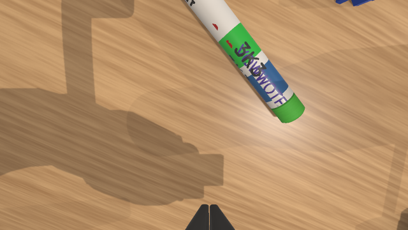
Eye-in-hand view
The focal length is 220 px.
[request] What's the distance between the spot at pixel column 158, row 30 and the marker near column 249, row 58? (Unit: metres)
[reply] 0.057 metres.
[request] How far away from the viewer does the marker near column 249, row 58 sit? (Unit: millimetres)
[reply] 118 millimetres.
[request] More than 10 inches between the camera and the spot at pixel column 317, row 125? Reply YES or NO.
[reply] NO.
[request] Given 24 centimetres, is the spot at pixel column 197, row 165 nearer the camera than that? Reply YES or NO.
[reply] YES.
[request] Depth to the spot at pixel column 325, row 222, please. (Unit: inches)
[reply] 6.2 inches.
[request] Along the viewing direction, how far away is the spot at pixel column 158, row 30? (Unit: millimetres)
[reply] 131 millimetres.
